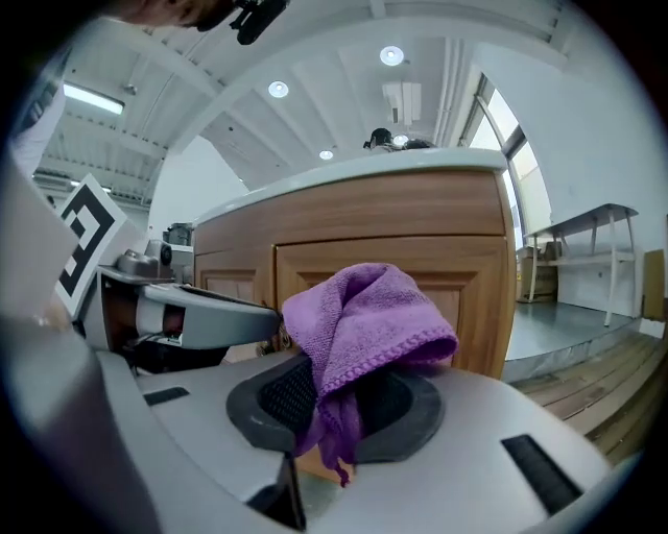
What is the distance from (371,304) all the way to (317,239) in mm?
113

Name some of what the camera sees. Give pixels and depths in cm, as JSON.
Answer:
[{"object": "crumpled purple terry cloth", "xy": [360, 318], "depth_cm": 8.9}]

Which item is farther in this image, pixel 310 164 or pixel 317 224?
pixel 310 164

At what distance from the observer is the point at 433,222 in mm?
140

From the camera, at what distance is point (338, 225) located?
175 mm

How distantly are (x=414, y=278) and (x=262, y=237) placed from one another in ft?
0.68

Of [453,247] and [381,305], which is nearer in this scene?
[381,305]

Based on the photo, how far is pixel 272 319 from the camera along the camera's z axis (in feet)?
0.41

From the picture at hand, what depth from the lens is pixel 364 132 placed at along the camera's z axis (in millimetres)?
4586

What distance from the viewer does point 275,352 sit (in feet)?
0.67

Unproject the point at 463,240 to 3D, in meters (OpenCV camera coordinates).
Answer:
(0.124, -0.029, 0.128)

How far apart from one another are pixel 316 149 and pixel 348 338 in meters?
6.87

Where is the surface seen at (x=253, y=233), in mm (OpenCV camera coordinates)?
(-129, -57, 224)

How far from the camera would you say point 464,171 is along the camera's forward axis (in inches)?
4.93

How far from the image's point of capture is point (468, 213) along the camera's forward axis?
127 mm

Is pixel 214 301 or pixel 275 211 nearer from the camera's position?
pixel 214 301

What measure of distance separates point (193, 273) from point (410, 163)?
478 mm

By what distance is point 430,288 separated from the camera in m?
0.14
